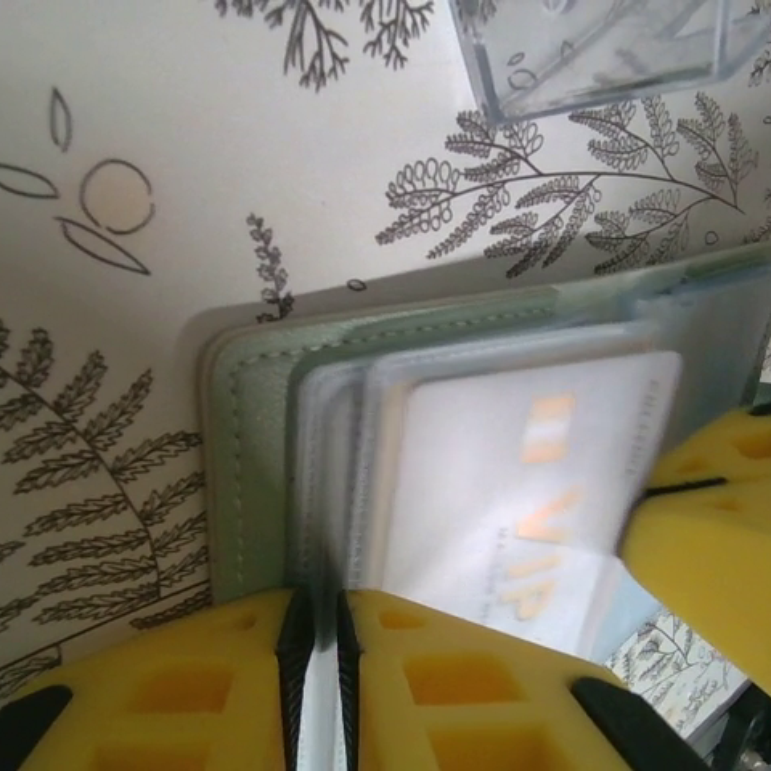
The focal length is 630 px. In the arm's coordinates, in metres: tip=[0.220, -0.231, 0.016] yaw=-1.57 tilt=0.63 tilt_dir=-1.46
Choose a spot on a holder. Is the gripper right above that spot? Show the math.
Holder: pixel (246, 482)
Going straight down, the gripper lands at: (321, 615)
Offset right in the image ≈ -0.009 m
Offset up in the image ≈ 0.024 m
Image right, in the arm's axes = (cos(yaw), sin(yaw)) = (cos(-1.57), sin(-1.57)) = (0.001, -1.000)
Image up, in the arm's axes = (-sin(yaw), cos(yaw)) = (1.000, 0.001)
Move = offset right × image right + offset up × image up = -0.009 × (0.001, -1.000) + 0.024 × (1.000, 0.001) = (0.024, 0.009) m
Goal = tip + move = (0.220, -0.231) + (0.024, 0.009) = (0.244, -0.222) m
Length of the move = √(0.024² + 0.009²) = 0.026 m
Lined up (within 0.02 m)? 0.026 ≥ 0.02, so no
